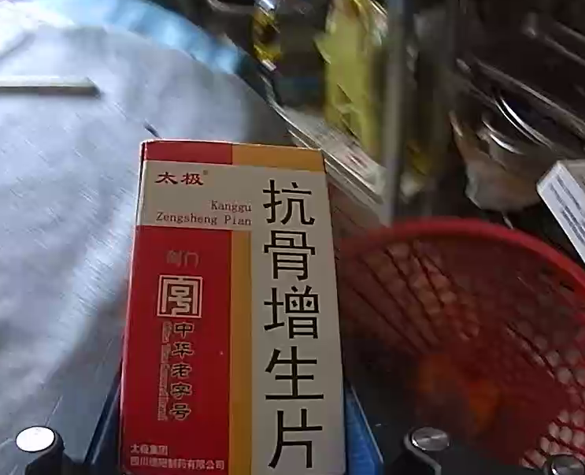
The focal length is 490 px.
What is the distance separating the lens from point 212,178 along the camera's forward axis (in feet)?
0.37

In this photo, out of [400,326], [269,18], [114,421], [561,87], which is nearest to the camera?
[114,421]

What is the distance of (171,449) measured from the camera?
0.08 meters

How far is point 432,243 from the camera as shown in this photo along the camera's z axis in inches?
11.83

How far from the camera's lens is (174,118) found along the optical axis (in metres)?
0.28

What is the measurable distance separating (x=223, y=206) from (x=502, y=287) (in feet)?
0.84

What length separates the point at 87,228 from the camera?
0.25 m

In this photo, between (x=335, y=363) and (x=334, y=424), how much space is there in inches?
0.51

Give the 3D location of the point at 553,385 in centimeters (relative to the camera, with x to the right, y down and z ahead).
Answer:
(18.4, 10.2, 29.1)

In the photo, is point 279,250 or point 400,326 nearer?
point 279,250

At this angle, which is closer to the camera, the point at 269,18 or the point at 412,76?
the point at 412,76

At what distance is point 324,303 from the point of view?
104mm

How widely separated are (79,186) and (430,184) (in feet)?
1.84

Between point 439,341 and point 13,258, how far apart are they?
0.30 meters

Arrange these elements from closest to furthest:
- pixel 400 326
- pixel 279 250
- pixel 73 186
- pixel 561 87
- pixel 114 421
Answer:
1. pixel 114 421
2. pixel 279 250
3. pixel 73 186
4. pixel 400 326
5. pixel 561 87

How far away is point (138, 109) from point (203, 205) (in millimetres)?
222

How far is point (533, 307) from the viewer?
295 millimetres

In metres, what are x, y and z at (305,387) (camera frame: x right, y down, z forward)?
(0.003, 0.030, 0.095)

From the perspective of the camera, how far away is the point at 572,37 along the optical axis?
54.6 centimetres

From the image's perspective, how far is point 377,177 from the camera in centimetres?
78.8

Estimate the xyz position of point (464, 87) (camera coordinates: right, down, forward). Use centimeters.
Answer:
(21.4, -18.0, 54.6)

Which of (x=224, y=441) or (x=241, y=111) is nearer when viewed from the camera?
(x=224, y=441)

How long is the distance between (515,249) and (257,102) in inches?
7.26
